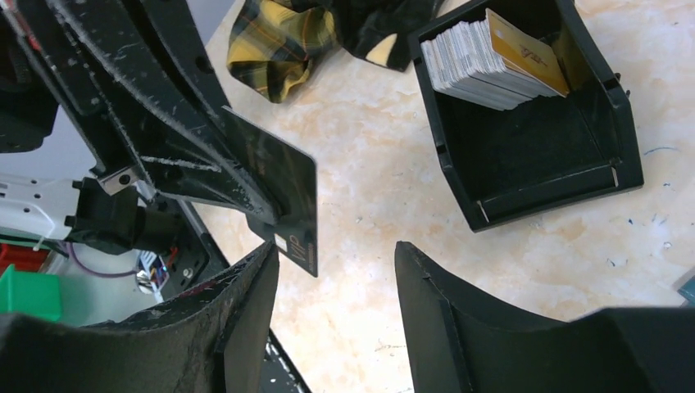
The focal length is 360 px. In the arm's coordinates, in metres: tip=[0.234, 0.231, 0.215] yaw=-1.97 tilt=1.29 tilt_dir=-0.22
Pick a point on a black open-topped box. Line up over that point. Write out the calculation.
Black open-topped box: at (542, 155)
Where the gripper would land: (459, 295)
Error right in the picture ≈ 0.086 m
Error up in the picture ≈ 0.111 m
Picture right, in the arm's axes = (cos(yaw), sin(yaw)) = (cos(-1.97), sin(-1.97)) = (-0.389, -0.921)
Picture up, in the arm's axes = (-sin(yaw), cos(yaw)) = (0.921, -0.389)
Move = error right × picture right + error up × picture up = 0.086 × (-0.389, -0.921) + 0.111 × (0.921, -0.389) = (0.069, -0.122) m
Target = tip + move = (0.234, 0.231) + (0.069, -0.122) = (0.303, 0.109) m
Distance to move = √(0.069² + (-0.122)²) = 0.140 m
Lined up before the move (within 0.02 m)? 0.140 ≥ 0.02, so no
